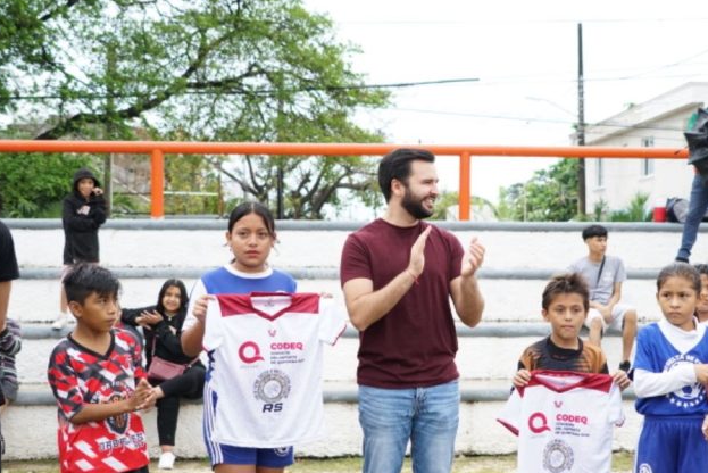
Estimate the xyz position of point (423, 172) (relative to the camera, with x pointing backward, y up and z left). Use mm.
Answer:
(-4904, 293, -318)

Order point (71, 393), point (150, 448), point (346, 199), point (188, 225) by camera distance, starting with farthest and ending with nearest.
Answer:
point (346, 199), point (188, 225), point (150, 448), point (71, 393)

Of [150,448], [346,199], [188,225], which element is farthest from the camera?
[346,199]

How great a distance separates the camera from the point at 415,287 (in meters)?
4.89

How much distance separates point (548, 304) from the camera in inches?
200

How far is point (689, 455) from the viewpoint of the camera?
188 inches

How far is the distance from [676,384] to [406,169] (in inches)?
62.1

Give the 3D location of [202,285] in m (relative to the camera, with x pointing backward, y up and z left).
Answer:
(-4.97, -0.23, 0.69)

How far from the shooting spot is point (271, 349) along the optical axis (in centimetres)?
491

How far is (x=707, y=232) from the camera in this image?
11.9 meters

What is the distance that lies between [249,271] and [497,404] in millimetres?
4979

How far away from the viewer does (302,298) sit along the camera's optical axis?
5.01 metres

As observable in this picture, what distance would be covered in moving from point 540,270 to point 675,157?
2.06 metres

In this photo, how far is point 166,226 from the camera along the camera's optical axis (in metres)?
11.6

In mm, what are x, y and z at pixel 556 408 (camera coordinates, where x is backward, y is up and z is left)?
(-5153, -841, -988)

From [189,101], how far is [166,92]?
1.20m

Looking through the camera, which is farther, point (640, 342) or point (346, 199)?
point (346, 199)

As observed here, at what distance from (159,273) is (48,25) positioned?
1983 cm

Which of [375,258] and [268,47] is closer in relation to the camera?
[375,258]

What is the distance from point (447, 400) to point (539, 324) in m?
5.91

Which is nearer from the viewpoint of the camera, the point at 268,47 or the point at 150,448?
the point at 150,448

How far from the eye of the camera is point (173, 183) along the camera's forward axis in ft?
109

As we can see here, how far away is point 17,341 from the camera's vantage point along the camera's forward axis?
9.21 meters
